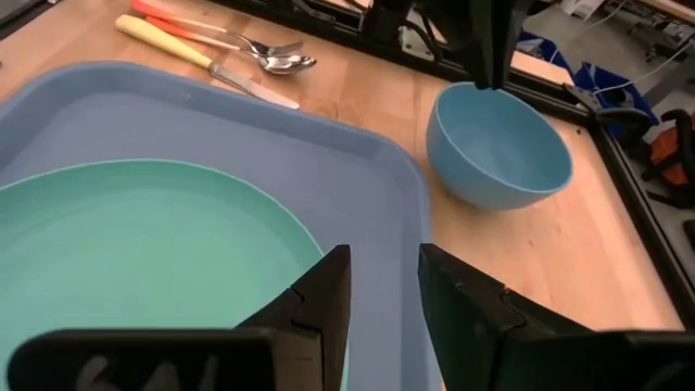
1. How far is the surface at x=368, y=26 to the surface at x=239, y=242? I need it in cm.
36.2 cm
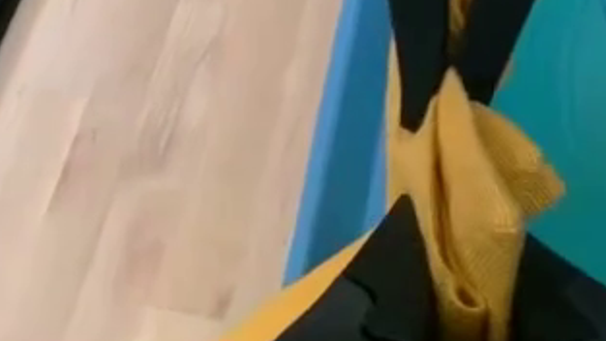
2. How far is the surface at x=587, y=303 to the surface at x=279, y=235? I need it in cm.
23.3 cm
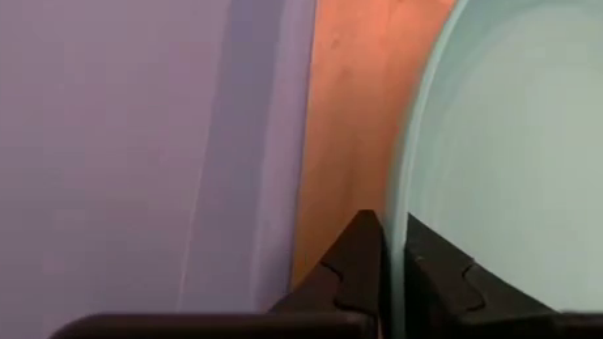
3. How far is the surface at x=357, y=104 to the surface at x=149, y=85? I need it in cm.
6.9 cm
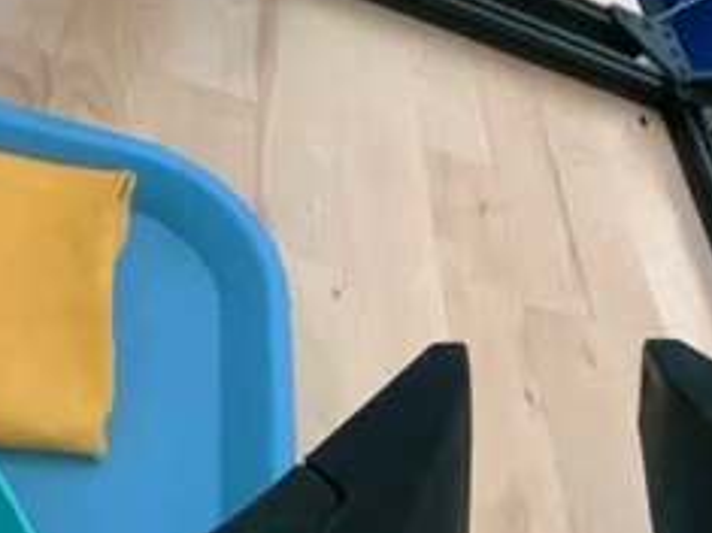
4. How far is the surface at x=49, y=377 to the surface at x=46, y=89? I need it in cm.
14.3 cm
